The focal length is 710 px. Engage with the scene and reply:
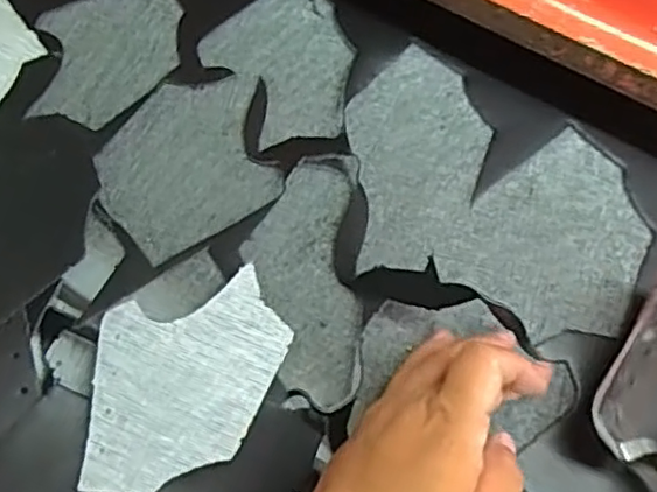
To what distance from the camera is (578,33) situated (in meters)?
0.43

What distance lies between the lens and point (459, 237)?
44.7cm

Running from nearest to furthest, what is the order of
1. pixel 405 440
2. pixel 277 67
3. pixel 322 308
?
pixel 405 440, pixel 322 308, pixel 277 67

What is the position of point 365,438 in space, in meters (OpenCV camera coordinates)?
(0.016, 0.092, 0.355)

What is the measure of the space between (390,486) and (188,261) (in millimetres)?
173

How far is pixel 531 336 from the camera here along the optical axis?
0.43m

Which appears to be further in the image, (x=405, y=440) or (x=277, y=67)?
(x=277, y=67)

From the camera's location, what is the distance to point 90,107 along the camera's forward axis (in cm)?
45.2

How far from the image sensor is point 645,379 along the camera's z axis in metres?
0.40

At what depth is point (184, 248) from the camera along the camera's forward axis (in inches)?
16.74

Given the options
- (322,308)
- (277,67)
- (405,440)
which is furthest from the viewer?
(277,67)

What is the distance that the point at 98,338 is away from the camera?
39.6 cm

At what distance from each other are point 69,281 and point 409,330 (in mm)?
200

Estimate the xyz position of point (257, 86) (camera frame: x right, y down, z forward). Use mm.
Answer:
(-50, -109, 474)

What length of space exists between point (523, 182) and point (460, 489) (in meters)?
0.21

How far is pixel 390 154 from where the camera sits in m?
0.46

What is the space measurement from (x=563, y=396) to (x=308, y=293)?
15.0 cm

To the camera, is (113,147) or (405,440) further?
(113,147)

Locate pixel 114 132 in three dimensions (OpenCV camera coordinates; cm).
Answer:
(-14.0, -7.4, 44.6)

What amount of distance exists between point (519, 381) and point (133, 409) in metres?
0.20

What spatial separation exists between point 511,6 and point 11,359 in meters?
0.36

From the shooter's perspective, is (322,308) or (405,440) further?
(322,308)

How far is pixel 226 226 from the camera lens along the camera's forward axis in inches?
17.08
